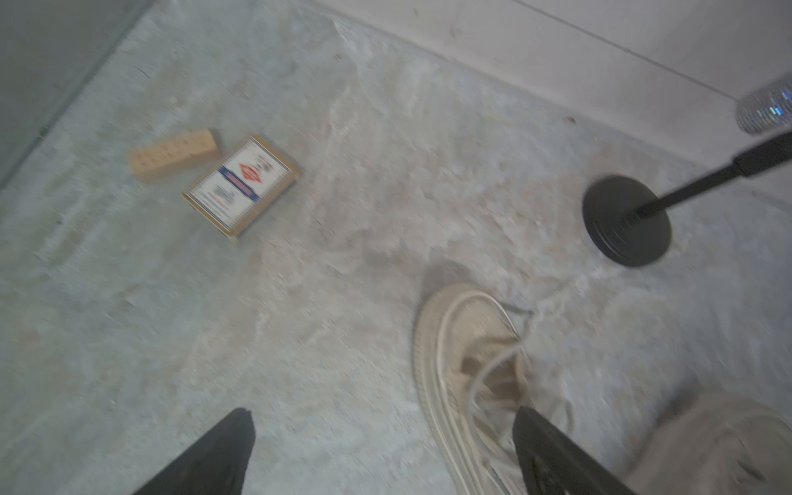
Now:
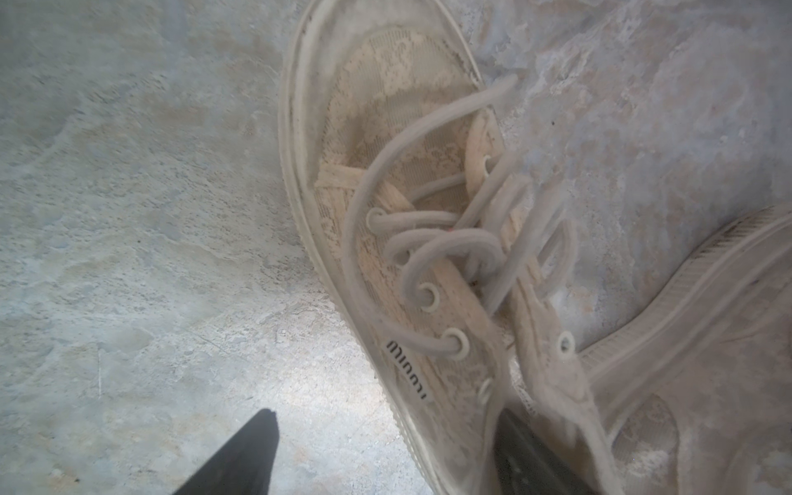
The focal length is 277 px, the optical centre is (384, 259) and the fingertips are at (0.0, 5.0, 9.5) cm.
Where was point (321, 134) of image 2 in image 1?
[450, 356]
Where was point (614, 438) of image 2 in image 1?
out of view
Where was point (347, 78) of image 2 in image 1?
[461, 334]
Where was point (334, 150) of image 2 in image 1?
[454, 363]
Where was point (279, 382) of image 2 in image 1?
out of view
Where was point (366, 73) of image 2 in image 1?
[469, 332]
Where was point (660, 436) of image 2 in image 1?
out of view
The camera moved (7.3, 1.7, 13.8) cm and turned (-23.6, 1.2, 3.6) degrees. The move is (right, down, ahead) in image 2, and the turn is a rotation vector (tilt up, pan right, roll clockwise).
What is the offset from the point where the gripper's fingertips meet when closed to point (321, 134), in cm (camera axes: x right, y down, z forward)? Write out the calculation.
Match in image 1: (450, 356)
Lens distortion: small
Without the rotation = (450, 356) rotated by (23.6, -1.2, -3.6) degrees = (443, 234)
Parallax in x = 443 − 321 = 122 px
Pixels from centre = 443 − 384 = 59 px
Depth = (focal length × move right − pixels from centre × move ahead) ÷ parallax = (277 × 7.3 − 59 × 13.8) ÷ 122 = (2022.1 − 814.2) ÷ 122 = 1207.9 ÷ 122 = 9.9 cm
Right of the camera ≈ -2.2 cm
Down from the camera ≈ -4.2 cm
Offset = (right, down, depth) − fingertips = (-2.2, -4.2, 9.9) − (0.0, 5.0, 9.5) = (-2.2, -9.2, 0.4) cm
Between the fingers? no
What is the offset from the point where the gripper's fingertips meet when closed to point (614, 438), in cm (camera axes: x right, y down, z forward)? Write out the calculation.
Match in image 1: out of view, so can't triangulate
Depth ≈ 13.7 cm
Right of the camera ≈ 11.5 cm
Down from the camera ≈ 8.3 cm
Offset = (right, down, depth) − fingertips = (11.5, 8.3, 13.7) − (0.0, 5.0, 9.5) = (11.5, 3.3, 4.2) cm
Between the fingers? no
